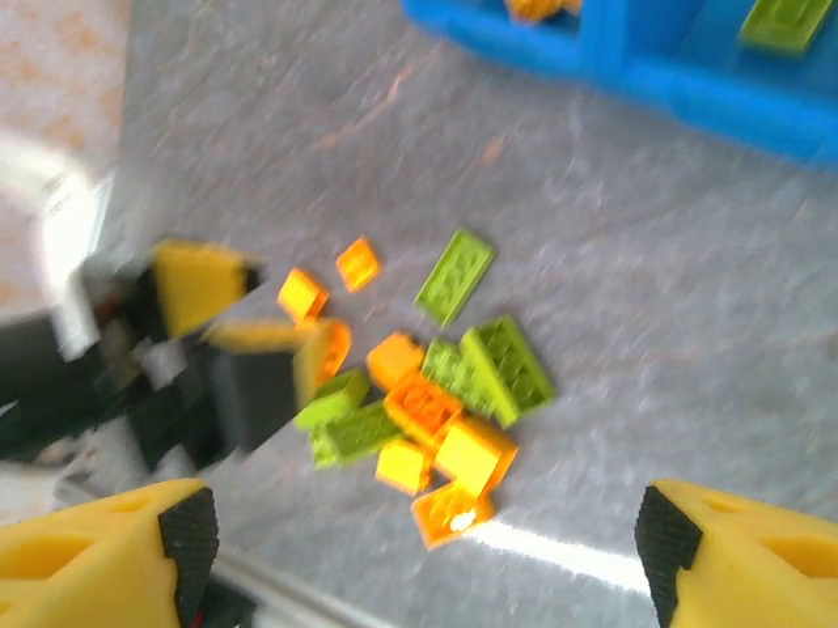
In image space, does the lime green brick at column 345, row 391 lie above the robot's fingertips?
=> Yes.
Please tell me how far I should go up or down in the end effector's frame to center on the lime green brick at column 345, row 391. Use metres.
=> The gripper should go 0.153 metres down.
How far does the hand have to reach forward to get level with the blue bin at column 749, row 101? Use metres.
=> About 0.185 metres along the axis.
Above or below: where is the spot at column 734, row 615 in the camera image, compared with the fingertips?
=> In the camera image, the spot at column 734, row 615 is below the fingertips.
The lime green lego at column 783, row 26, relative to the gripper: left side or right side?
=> I'd say right.
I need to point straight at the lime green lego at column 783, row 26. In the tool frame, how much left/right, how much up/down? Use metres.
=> Go 0.184 metres right and 0.089 metres up.
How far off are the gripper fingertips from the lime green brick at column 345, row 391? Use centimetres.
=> approx 30.1 centimetres
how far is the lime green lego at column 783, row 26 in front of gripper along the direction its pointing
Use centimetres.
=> About 22.9 centimetres.
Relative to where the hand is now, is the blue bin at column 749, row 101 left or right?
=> Looks like right.
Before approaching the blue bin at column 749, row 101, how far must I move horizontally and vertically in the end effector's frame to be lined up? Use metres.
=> Go 0.150 metres right and 0.057 metres up.
